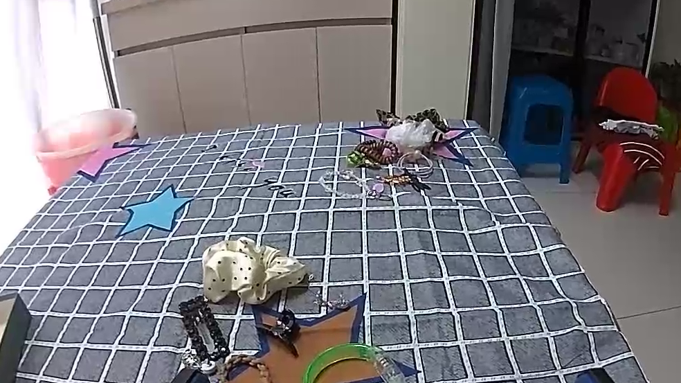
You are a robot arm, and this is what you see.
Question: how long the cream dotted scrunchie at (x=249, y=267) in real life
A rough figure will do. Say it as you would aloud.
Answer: Four inches.

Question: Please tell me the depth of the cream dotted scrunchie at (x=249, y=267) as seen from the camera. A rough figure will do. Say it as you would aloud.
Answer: Fourteen inches.

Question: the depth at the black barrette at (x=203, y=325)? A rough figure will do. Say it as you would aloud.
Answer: Fourteen inches.

